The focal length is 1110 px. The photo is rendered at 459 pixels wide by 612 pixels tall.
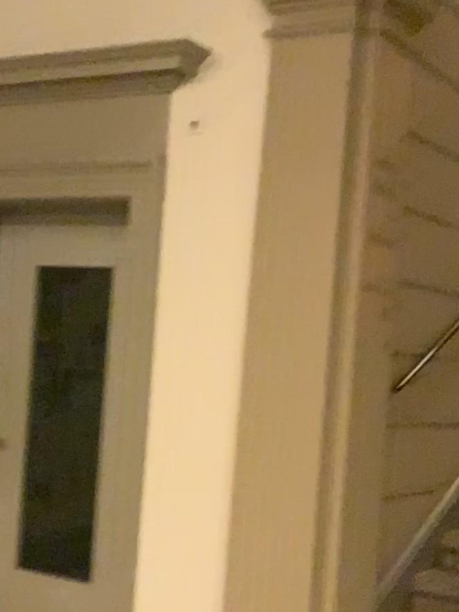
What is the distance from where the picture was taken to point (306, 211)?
14.0ft

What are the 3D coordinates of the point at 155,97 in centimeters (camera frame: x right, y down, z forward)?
(-32, -89, 476)

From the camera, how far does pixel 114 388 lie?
487 cm

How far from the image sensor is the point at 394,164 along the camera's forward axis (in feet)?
14.3

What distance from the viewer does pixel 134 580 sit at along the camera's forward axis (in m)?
4.64

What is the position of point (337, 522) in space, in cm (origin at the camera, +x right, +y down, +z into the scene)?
(41, 82, 420)

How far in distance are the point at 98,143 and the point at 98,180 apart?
0.52 ft

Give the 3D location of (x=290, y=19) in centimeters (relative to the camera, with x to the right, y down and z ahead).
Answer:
(23, -109, 430)

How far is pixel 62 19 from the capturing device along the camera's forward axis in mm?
4903

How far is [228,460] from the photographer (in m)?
4.48

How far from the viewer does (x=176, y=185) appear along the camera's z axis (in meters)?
4.65

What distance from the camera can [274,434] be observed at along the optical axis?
14.1 ft

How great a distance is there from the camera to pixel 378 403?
14.4ft
